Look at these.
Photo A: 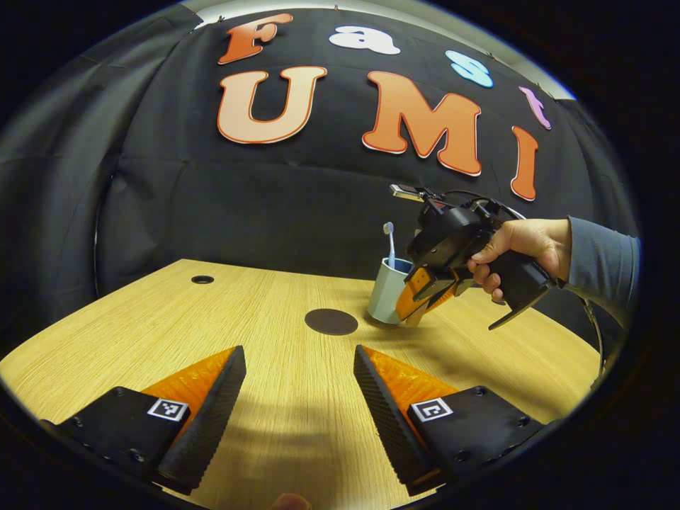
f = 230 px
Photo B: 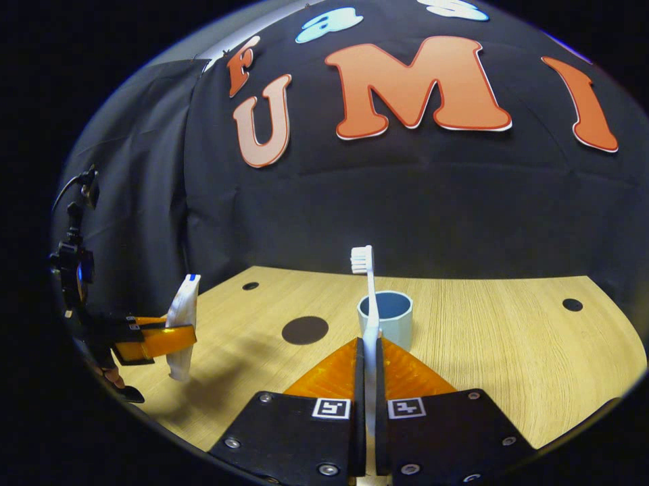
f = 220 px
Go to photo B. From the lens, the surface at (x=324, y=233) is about 584 millimeters away.
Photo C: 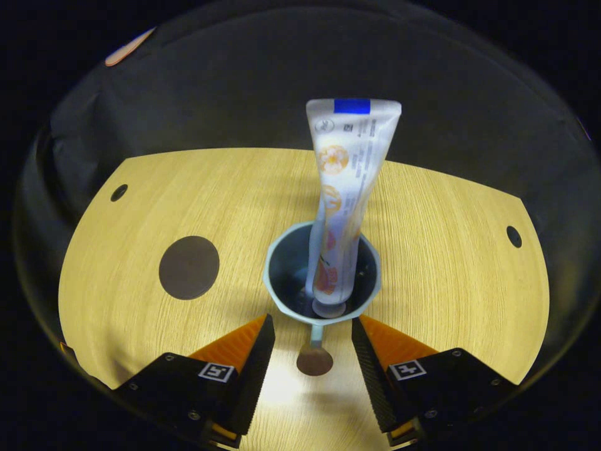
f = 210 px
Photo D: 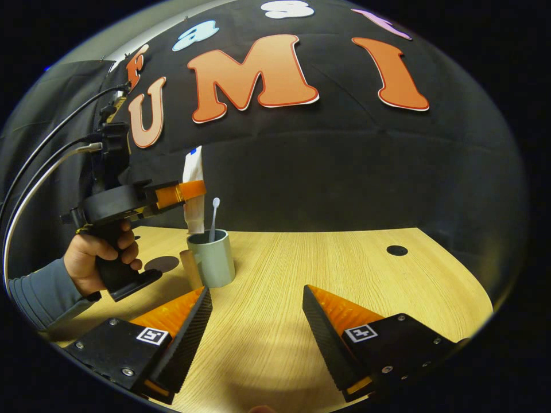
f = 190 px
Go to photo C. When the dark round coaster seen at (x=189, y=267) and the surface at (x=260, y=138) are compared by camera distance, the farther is the surface at (x=260, y=138).
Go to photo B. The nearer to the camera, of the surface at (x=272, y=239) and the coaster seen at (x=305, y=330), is the coaster seen at (x=305, y=330).
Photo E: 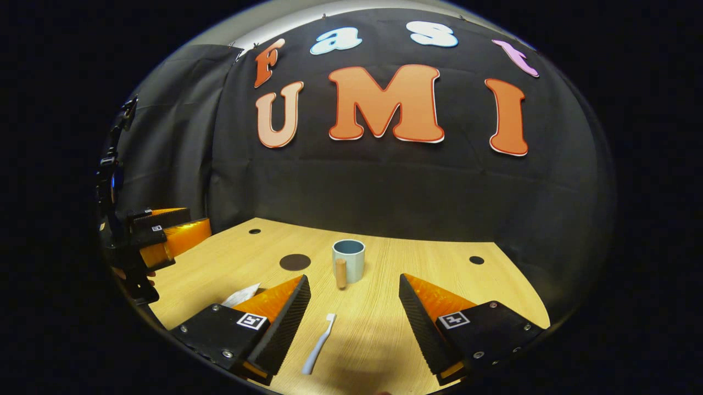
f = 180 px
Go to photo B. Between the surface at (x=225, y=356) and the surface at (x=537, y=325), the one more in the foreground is the surface at (x=537, y=325).
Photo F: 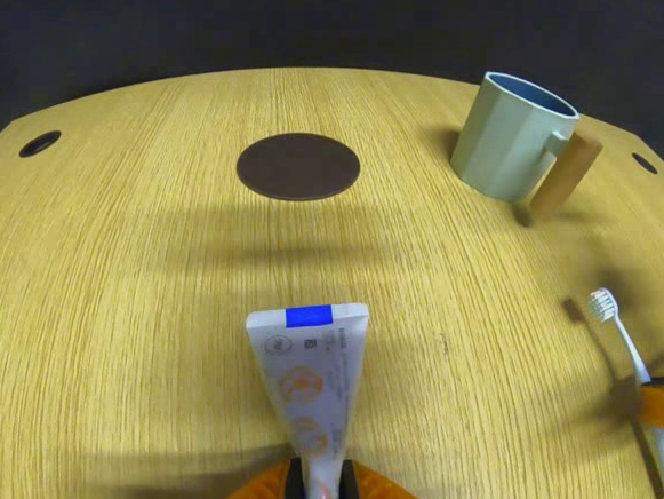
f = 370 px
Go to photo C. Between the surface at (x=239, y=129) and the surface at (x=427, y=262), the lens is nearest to the surface at (x=427, y=262).
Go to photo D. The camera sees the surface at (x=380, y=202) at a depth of 439 millimeters.
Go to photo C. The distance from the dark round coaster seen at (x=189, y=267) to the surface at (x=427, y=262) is 321 millimeters.
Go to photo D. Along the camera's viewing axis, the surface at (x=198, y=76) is 382 millimeters out.
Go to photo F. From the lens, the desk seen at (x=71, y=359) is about 172 millimeters away.
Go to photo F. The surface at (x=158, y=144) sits 319 millimeters from the camera.
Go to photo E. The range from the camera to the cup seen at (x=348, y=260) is 346 millimeters.
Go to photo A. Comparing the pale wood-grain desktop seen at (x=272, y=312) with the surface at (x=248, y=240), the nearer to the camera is the pale wood-grain desktop seen at (x=272, y=312).
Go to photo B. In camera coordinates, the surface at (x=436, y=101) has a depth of 281 millimeters.
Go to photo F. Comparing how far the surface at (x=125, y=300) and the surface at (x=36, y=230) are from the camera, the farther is the surface at (x=36, y=230).
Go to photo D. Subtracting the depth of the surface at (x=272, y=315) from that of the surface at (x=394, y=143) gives 134 millimeters.
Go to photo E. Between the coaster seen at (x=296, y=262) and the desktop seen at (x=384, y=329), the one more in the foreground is the desktop.
